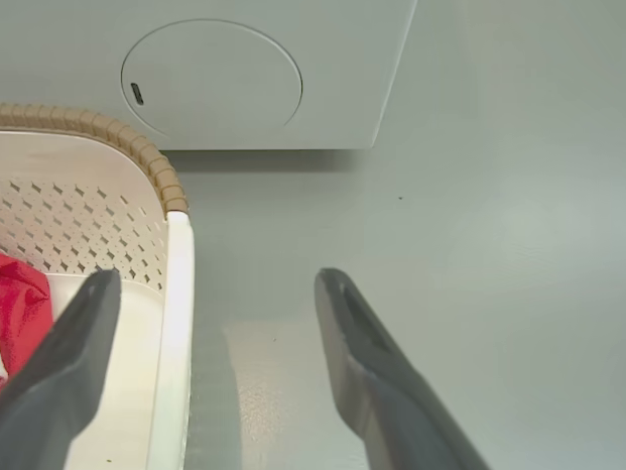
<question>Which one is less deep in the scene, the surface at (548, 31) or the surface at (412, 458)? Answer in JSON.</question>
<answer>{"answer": "surface at (412, 458)"}</answer>
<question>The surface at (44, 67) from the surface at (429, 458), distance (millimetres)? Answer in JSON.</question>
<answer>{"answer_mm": 296}</answer>
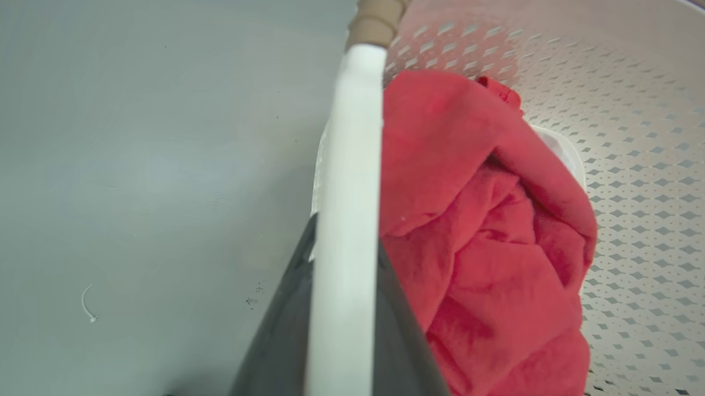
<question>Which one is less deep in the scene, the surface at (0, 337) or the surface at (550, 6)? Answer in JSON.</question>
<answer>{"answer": "surface at (550, 6)"}</answer>
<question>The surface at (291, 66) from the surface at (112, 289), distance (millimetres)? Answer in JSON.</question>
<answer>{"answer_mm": 324}</answer>
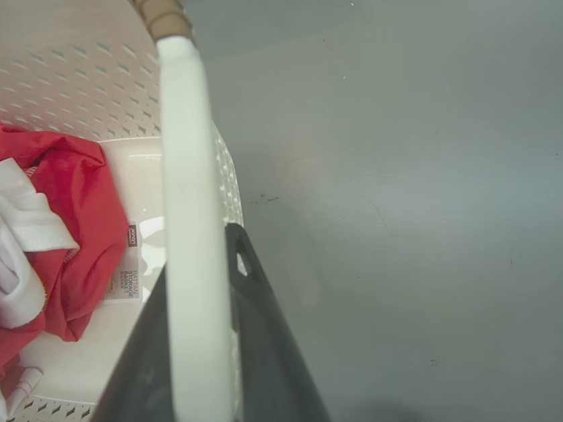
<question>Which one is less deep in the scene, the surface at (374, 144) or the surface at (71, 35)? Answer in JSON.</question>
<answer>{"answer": "surface at (71, 35)"}</answer>
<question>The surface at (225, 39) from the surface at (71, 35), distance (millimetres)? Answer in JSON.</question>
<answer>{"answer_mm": 305}</answer>
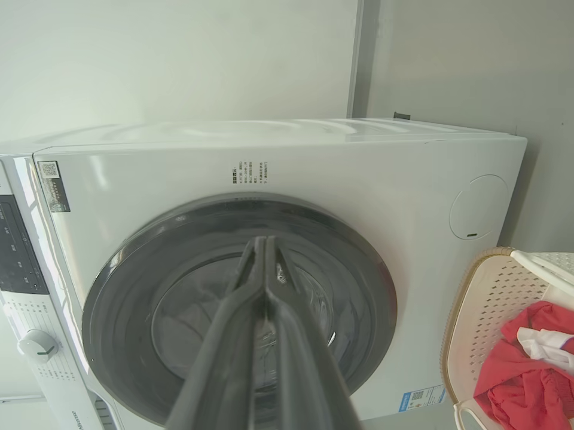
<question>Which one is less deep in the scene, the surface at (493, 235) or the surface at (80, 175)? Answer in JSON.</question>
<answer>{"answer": "surface at (80, 175)"}</answer>
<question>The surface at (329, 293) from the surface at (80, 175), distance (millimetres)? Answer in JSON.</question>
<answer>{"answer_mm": 380}</answer>
